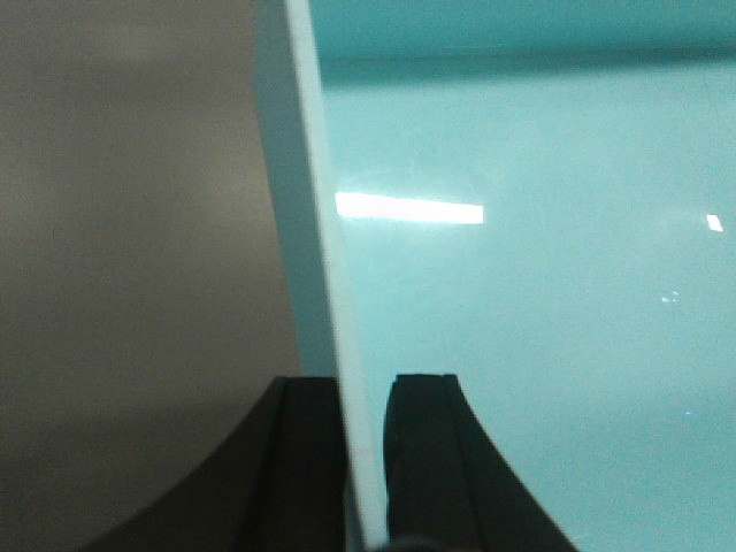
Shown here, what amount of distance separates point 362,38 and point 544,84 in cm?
8.1

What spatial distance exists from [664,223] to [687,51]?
0.271 feet

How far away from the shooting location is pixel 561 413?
20.2 centimetres

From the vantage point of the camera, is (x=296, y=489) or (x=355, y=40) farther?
(x=355, y=40)

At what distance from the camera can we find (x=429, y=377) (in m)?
0.104

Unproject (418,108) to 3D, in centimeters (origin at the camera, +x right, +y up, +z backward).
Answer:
(2.3, 5.3, -21.3)

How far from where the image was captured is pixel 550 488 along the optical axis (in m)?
0.199

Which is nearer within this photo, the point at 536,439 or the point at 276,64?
the point at 276,64

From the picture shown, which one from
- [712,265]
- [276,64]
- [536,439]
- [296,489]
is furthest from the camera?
[712,265]

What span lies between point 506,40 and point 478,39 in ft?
0.039

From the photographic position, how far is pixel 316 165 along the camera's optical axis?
0.106 m

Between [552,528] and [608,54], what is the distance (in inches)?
8.79

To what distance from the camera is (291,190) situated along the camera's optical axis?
0.146 m

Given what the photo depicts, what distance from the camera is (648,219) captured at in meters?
0.231

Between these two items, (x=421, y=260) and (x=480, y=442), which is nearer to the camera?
(x=480, y=442)

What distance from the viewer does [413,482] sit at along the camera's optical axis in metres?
0.077

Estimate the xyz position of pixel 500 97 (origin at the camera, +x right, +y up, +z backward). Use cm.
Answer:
(5.7, 6.0, -22.4)

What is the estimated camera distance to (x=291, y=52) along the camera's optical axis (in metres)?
0.112

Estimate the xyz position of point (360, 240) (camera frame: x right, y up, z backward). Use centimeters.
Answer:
(0.2, 0.4, -20.0)

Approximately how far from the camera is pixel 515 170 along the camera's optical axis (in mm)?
218

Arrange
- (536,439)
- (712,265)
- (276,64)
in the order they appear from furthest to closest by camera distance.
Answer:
(712,265) → (536,439) → (276,64)

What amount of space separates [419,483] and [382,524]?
0.010 metres

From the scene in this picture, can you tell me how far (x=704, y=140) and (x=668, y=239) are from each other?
48mm
